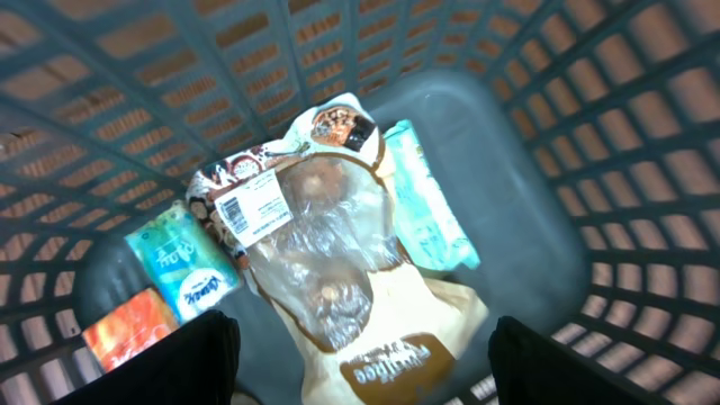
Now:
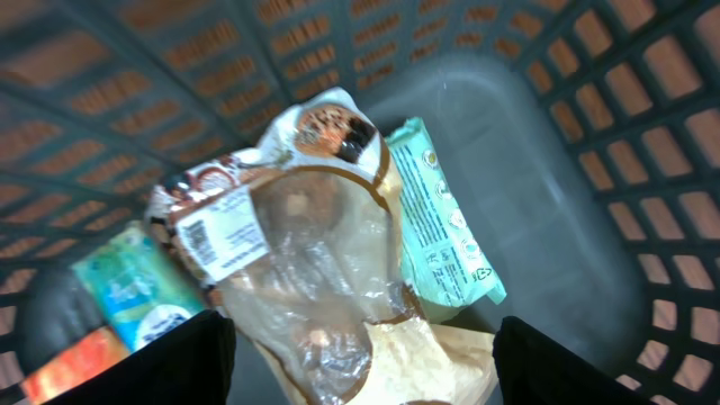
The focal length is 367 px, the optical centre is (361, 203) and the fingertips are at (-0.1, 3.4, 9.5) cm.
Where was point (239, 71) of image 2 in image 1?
[274, 79]
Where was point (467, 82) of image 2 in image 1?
[445, 93]
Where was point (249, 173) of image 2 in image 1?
[273, 160]
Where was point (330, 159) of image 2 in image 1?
[339, 148]
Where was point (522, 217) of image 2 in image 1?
[491, 201]
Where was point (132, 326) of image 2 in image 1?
[174, 286]
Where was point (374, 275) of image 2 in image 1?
[374, 233]
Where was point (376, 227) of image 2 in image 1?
[375, 199]
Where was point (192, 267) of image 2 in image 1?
[226, 237]
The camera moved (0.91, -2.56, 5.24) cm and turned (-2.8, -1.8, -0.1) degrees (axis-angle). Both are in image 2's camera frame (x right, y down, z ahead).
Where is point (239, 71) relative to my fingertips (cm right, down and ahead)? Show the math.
Same point in image 1: (274, 79)
Lens distortion: small
Without the rotation = (274, 79) rotated by (2.8, 1.8, 0.1) degrees = (285, 59)
Disparity in x = 285 - 239 = 46 px
Pixels from centre = 285 - 361 = -76 px
Depth = (focal length × move right - pixels from centre × move ahead) / disparity = (367 × 0.91 - (-76) × 5.24) / 46 = (333.97 - (-398.24)) / 46 = 732.21 / 46 = 15.9 cm
Right of the camera = (x - centre x) × depth / focal length = (239 - 361) × 15.9 / 367 = -5.3 cm
Down from the camera = (y - centre y) × depth / focal length = (71 - 203) × 15.9 / 367 = -5.7 cm
From the fingertips = (right, down, depth) - fingertips = (-5.3, -5.7, 15.9) - (-0.1, 3.4, 9.5) = (-5.2, -9.1, 6.4) cm
Between the fingers? no
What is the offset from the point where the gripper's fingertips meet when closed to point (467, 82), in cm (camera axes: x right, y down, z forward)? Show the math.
Same point in image 1: (445, 93)
Lens distortion: small
Without the rotation = (445, 93) rotated by (2.8, 1.8, 0.1) degrees = (459, 72)
Disparity in y = 72 - 82 = -10 px
Pixels from centre = 72 - 203 = -131 px
Depth = (focal length × move down - pixels from centre × move ahead) / disparity = (367 × (-2.56) - (-131) × 5.24) / (-10) = (-939.52 - (-686.44)) / (-10) = -253.08 / (-10) = 25.3 cm
Right of the camera = (x - centre x) × depth / focal length = (467 - 361) × 25.3 / 367 = 7.3 cm
Down from the camera = (y - centre y) × depth / focal length = (82 - 203) × 25.3 / 367 = -8.3 cm
From the fingertips = (right, down, depth) - fingertips = (7.3, -8.3, 25.3) - (-0.1, 3.4, 9.5) = (7.4, -11.7, 15.8) cm
Between the fingers? no
